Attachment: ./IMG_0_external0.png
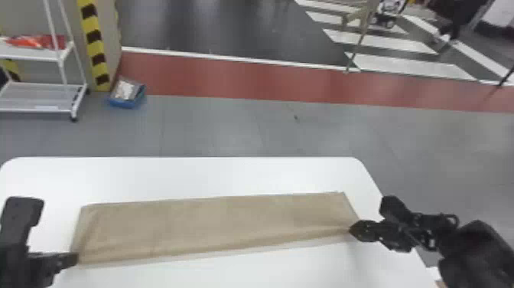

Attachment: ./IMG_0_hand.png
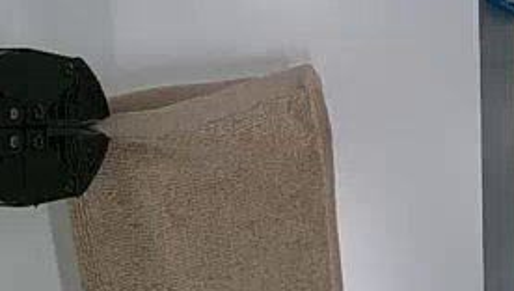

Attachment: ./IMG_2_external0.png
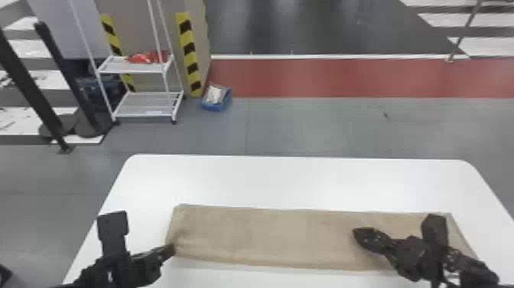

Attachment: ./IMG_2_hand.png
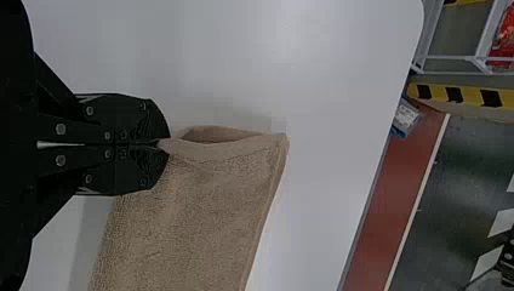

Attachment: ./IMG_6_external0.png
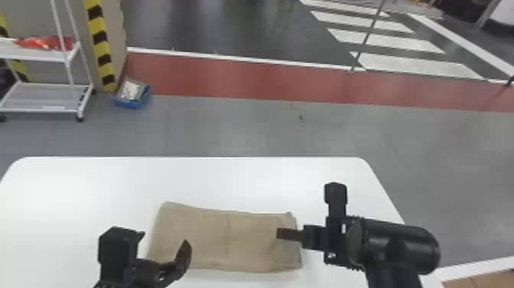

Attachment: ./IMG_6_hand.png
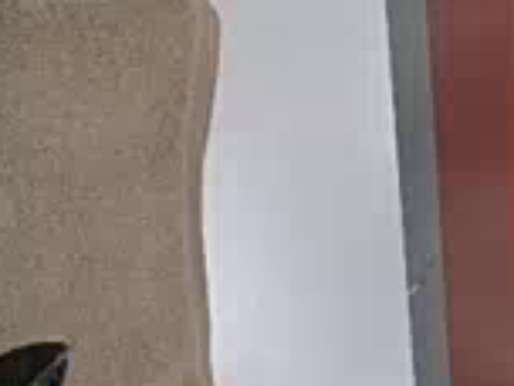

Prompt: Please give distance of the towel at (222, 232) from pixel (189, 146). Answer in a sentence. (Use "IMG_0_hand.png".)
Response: I'd say 6.0 cm.

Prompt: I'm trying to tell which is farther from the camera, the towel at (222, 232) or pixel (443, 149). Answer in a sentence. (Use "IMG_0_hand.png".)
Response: Pixel (443, 149) lies farther out.

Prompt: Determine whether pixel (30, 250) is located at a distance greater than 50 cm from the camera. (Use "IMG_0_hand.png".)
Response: No

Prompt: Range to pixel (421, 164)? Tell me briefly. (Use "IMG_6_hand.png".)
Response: About 234.5 cm from the camera.

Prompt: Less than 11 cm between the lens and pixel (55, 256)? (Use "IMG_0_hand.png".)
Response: No

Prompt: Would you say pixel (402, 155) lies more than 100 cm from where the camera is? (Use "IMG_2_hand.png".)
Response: Yes

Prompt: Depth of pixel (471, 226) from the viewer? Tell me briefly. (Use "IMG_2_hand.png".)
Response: Estimated at 427.0 cm.

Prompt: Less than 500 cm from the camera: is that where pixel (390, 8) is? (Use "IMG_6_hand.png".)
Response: Yes

